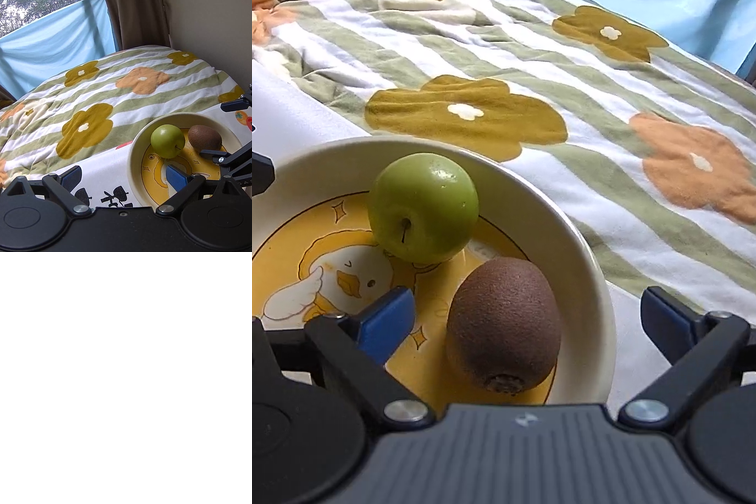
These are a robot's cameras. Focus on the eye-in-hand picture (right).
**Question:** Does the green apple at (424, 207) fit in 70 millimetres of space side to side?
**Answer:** Yes

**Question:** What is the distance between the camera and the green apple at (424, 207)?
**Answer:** That's 181 millimetres.

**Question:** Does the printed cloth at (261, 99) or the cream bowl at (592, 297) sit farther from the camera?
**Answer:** The printed cloth, by depth.

